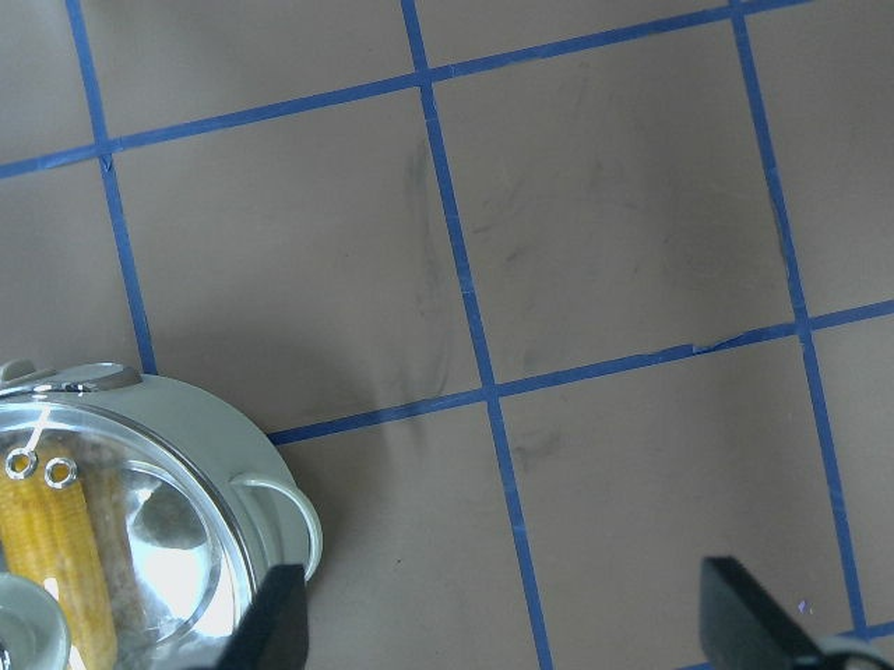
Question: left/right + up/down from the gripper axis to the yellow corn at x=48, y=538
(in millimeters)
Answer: left: 267 mm, down: 92 mm

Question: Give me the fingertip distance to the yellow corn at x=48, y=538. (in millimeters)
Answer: ~371 mm

